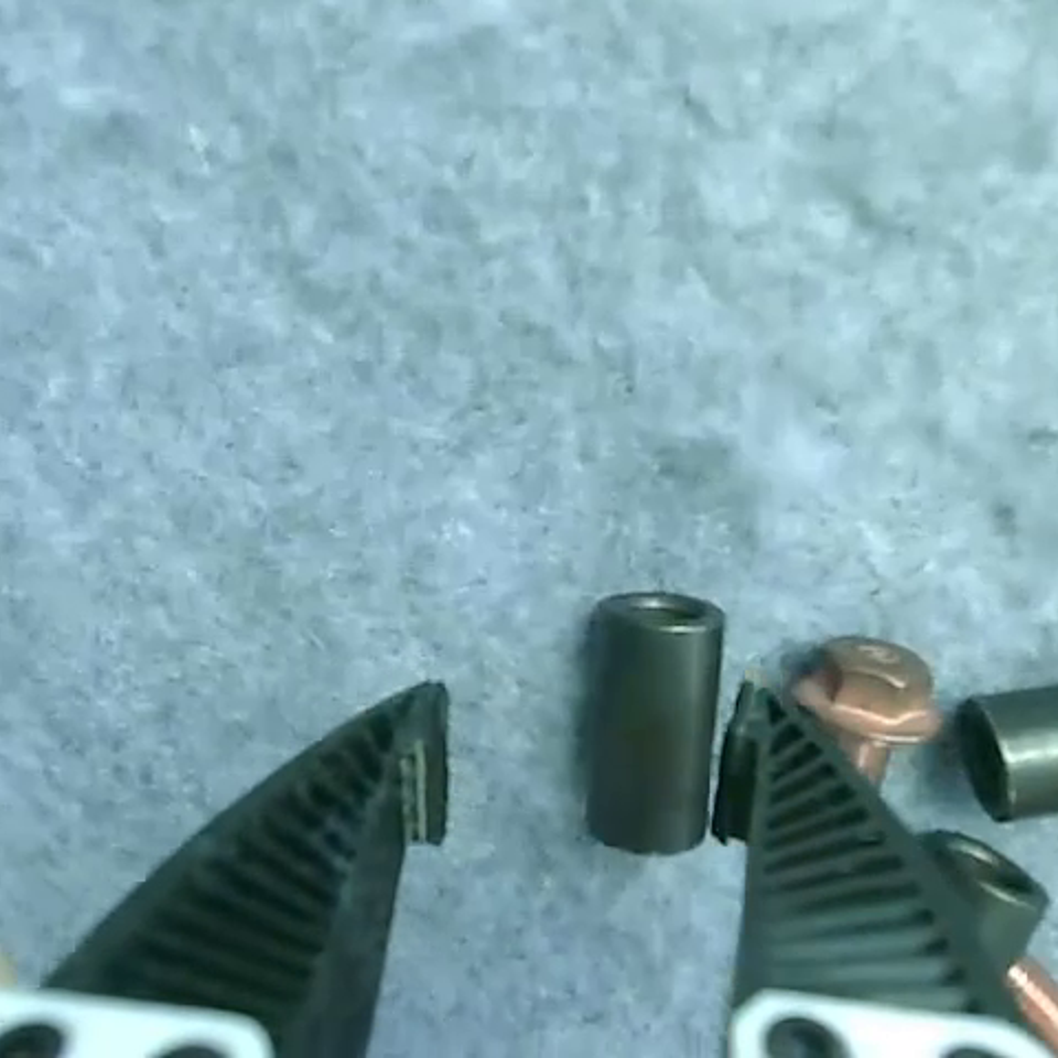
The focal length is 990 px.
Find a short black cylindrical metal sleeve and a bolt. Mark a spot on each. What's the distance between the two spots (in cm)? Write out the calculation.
Short black cylindrical metal sleeve: at (657, 640), depth: about 13.3 cm
Bolt: at (867, 688), depth: about 13.3 cm
Difference in the image plane: about 2.9 cm
Depth difference = 13.3 - 13.3 = 0.0 cm
Total distance = sqrt(difference in the image plane^2 + depth difference^2) = sqrt(2.9^2 + 0.0^2) = 2.9 cm
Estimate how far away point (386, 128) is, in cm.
13.7
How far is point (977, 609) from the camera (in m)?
0.14
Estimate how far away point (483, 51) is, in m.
0.14
